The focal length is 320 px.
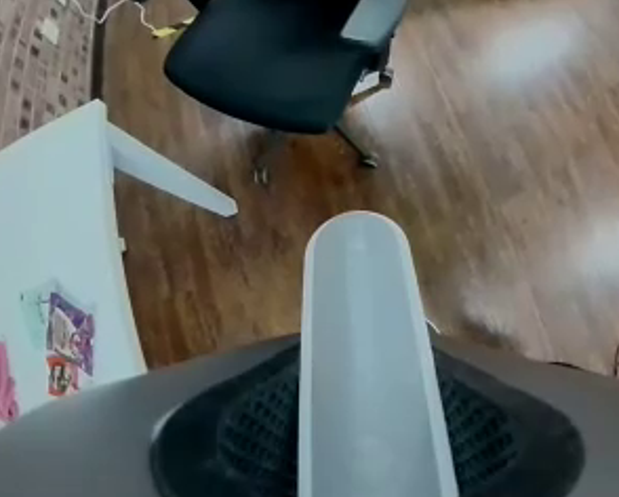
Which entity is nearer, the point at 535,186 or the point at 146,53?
the point at 535,186

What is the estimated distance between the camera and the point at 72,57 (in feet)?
3.657

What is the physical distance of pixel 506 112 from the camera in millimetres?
1081

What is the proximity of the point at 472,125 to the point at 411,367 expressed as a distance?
51.37 inches

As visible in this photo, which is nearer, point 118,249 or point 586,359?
point 118,249

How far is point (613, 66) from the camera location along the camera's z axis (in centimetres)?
99.9

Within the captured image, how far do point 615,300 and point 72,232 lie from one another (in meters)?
1.705

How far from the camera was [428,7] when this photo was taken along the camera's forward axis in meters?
1.147

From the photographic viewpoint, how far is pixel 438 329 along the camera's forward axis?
108.4 cm

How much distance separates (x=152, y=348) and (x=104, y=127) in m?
0.984

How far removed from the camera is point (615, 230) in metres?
0.991

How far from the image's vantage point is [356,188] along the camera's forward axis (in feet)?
3.770

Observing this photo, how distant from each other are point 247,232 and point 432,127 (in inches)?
32.54

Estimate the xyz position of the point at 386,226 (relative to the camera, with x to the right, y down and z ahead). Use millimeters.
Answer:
(23, -6, 95)

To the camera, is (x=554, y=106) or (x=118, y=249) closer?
(x=118, y=249)

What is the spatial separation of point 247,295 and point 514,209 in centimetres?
105.8

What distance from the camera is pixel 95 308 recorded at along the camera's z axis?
0.425m

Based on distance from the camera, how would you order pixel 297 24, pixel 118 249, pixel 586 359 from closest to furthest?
pixel 118 249
pixel 297 24
pixel 586 359

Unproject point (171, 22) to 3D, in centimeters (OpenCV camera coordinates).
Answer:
(-74.3, -109.4, 130.9)

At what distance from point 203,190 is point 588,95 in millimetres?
1693

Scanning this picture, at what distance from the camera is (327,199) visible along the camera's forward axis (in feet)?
3.810

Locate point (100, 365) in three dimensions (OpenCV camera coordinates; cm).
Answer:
(-29.4, 17.3, 42.3)

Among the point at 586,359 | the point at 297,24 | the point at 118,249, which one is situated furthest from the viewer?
the point at 586,359
